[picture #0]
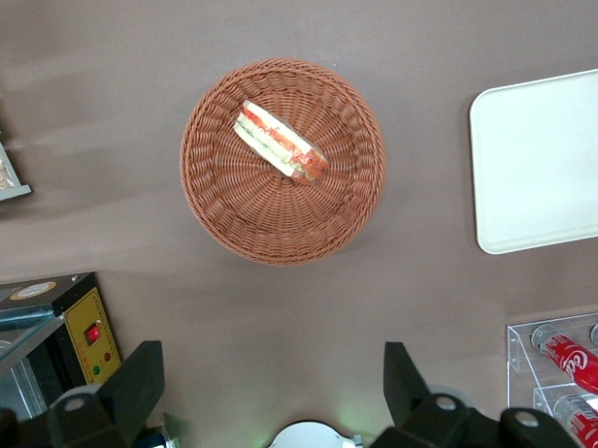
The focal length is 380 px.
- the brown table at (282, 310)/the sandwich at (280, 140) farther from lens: the brown table
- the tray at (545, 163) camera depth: 59.0cm
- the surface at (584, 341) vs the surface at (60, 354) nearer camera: the surface at (60, 354)
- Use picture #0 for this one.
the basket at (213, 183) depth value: 58.6cm
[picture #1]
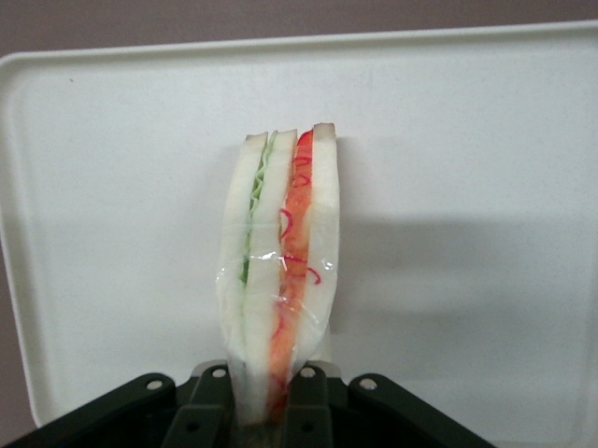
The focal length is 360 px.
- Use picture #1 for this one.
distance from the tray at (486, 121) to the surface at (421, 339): 13.6cm
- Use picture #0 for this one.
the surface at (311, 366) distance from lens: 68.5cm
